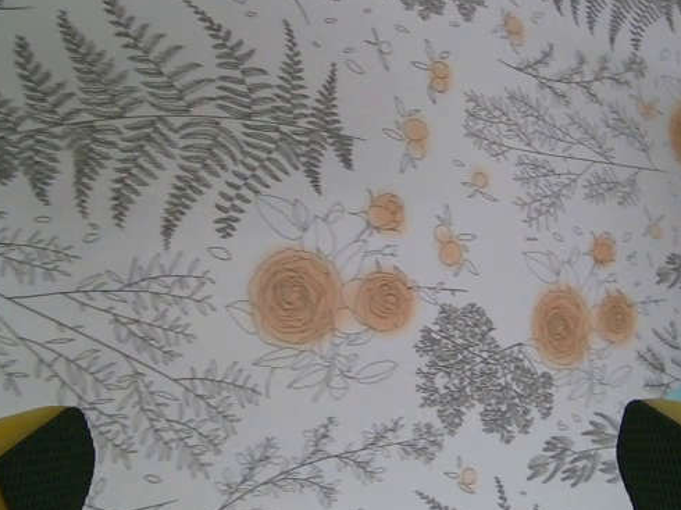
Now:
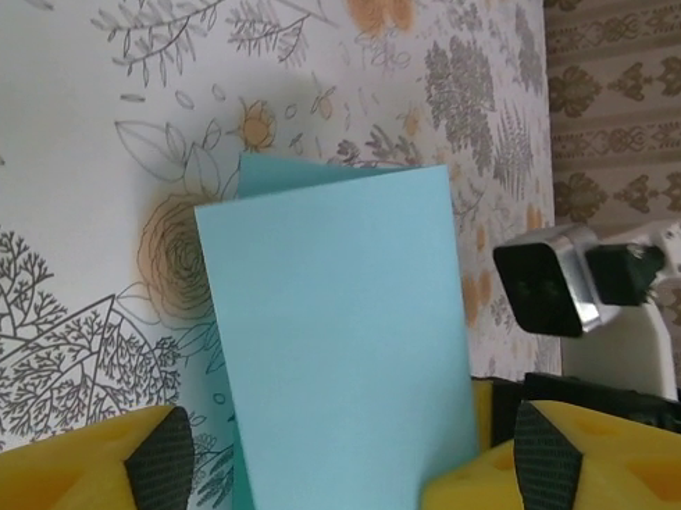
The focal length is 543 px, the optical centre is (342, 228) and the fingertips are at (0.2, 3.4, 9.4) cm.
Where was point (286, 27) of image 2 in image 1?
[623, 181]
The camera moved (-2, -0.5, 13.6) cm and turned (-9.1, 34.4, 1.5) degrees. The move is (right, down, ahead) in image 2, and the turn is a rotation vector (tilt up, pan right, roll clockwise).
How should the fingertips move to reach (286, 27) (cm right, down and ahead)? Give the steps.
Match in image 1: (623, 181)
Lens distortion: small
Corrected for the turn = (623, 181) rotated by (9.1, -34.4, -1.5) degrees = (274, 97)
Shift in y = 97 - 27 = 70 px
Pixels from centre = 97 - 228 = -131 px
Depth = (focal length · move down - pixels from centre · move ahead) / shift = (543 · (-0.5) - (-131) · 13.6) / 70 = (-271.5 - (-1781.6)) / 70 = 1510.1 / 70 = 21.6 cm
Right of the camera = (x - centre x) · depth / focal length = (286 - 342) · 21.6 / 543 = -2.2 cm
Down from the camera = (y - centre y) · depth / focal length = (27 - 228) · 21.6 / 543 = -8.0 cm
From the fingertips = (right, down, depth) - fingertips = (-2.2, -8.0, 21.6) - (0.2, 3.4, 9.4) = (-2.4, -11.4, 12.2) cm
Would closing now pinch that exact spot? no
